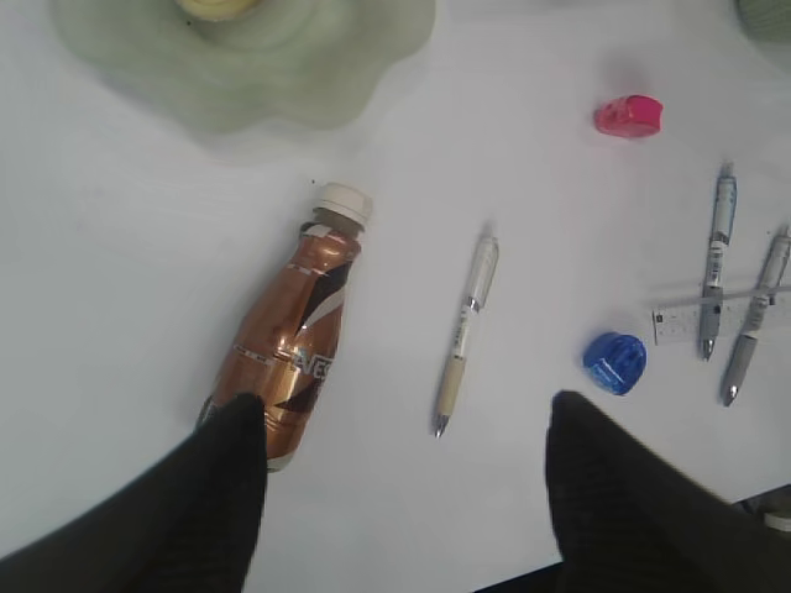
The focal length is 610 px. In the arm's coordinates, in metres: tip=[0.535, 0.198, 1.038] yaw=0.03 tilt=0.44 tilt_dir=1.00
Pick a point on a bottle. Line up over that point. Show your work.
Bottle: at (289, 341)
Going straight down, the gripper lands at: (298, 332)
Gap right in the image: about -0.005 m
Gap up in the image: about -0.005 m
Image right, in the arm's axes = (cos(yaw), sin(yaw)) = (cos(0.03), sin(0.03)) = (1.000, 0.030)
Image up, in the arm's axes = (-sin(yaw), cos(yaw)) = (-0.030, 1.000)
Move = gap right * image right + gap up * image up = -0.005 * (1.000, 0.030) + (-0.005) * (-0.030, 1.000) = (-0.005, -0.005) m
Goal = tip + move = (0.535, 0.198) + (-0.005, -0.005) = (0.530, 0.193) m
Length of the move = sqrt((-0.005)^2 + (-0.005)^2) = 0.007 m
Lined up before moving (within 0.02 m)? 0.007 < 0.02, so yes
